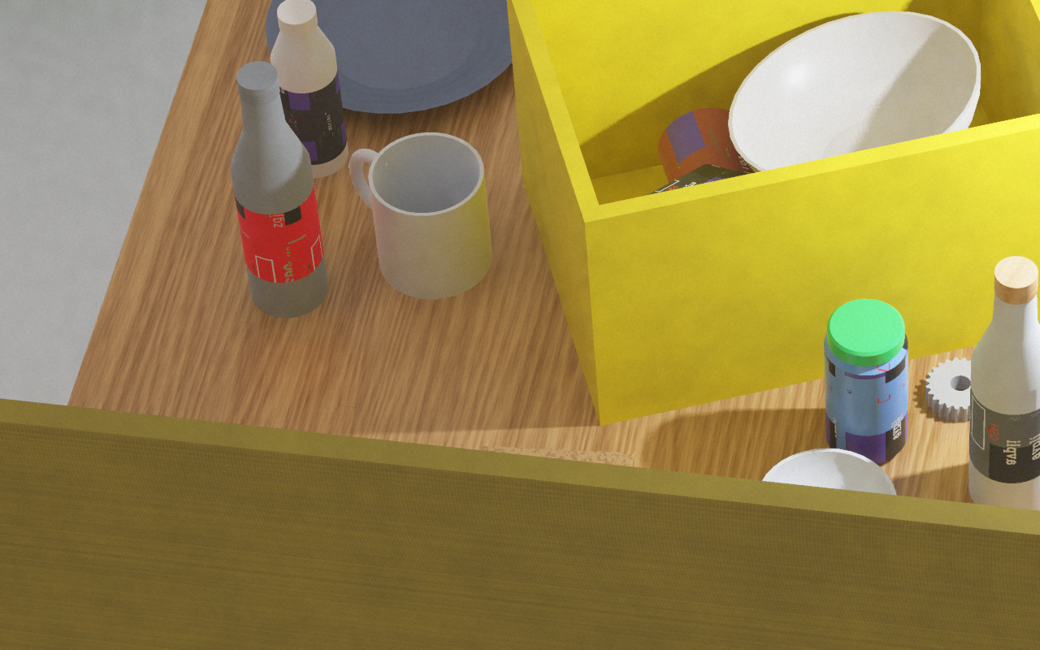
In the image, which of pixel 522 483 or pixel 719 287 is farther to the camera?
pixel 719 287

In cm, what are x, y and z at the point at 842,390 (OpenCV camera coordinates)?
(23.2, 4.7, 315.2)

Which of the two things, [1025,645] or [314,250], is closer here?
[1025,645]

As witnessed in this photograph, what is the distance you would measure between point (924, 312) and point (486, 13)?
508mm

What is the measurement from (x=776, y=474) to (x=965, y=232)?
224mm

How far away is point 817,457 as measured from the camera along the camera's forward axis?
10.448 feet

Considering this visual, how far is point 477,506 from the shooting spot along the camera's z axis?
2896 millimetres

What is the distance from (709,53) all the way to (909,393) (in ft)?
1.019

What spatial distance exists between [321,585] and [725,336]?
1.305 ft

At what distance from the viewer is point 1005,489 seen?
3145 mm

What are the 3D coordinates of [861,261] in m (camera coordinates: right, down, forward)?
(0.248, -0.046, 3.185)

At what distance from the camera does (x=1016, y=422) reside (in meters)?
3.090

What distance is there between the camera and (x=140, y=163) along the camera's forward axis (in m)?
4.649

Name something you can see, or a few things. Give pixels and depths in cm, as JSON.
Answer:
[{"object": "gear", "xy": [946, 390], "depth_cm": 323.5}, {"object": "mug", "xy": [427, 213], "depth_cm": 328.2}]

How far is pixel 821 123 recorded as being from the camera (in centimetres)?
332.5

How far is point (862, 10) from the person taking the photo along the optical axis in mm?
3352

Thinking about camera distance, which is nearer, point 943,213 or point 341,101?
point 943,213

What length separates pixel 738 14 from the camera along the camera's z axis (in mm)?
3324
